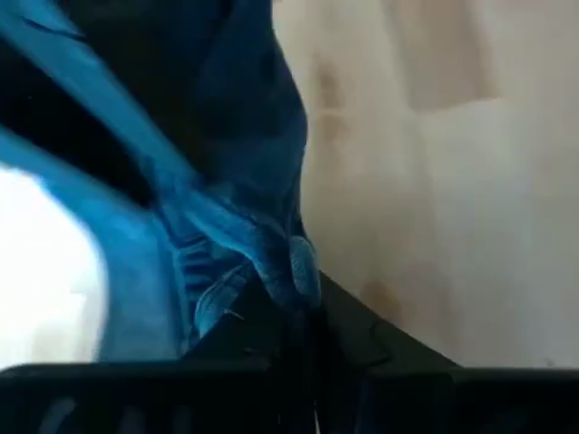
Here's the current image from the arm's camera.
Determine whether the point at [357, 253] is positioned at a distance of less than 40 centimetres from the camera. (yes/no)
yes

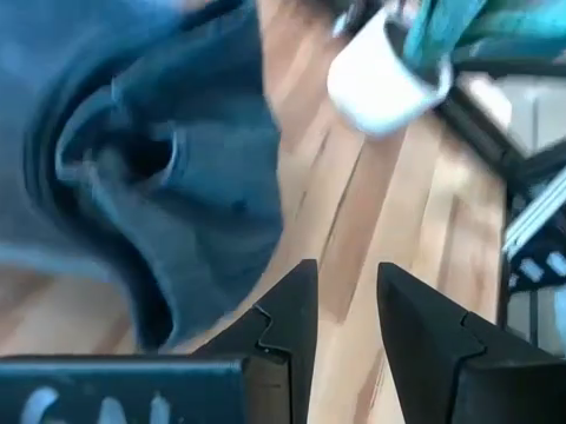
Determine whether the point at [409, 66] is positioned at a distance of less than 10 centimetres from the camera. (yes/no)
no

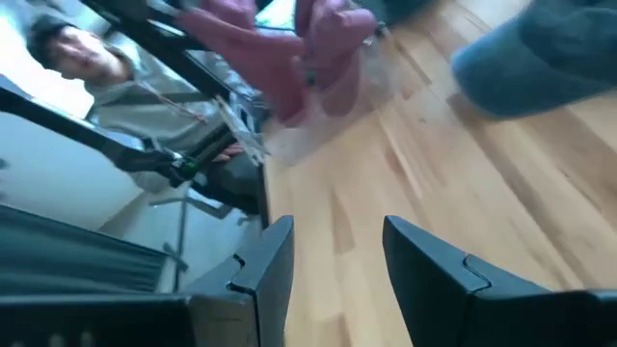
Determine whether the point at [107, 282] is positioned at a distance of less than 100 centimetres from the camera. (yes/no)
no

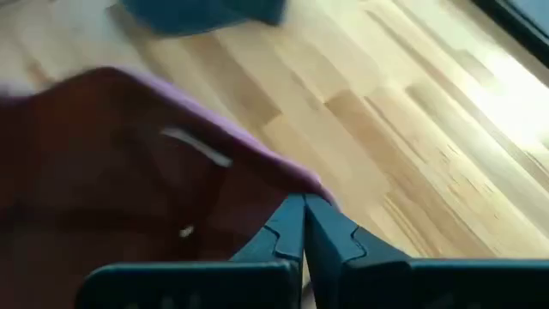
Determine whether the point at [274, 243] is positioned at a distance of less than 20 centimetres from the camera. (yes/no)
yes

